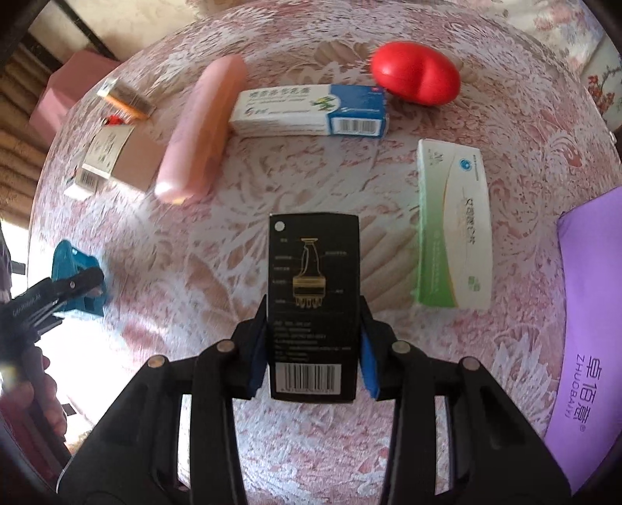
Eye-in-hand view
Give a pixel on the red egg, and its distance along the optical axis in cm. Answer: (415, 73), 12.3 cm
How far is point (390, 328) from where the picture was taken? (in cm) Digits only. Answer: 8.9
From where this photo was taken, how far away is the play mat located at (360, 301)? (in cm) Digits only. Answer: not found
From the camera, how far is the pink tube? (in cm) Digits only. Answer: 15.1
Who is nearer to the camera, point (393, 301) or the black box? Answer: black box
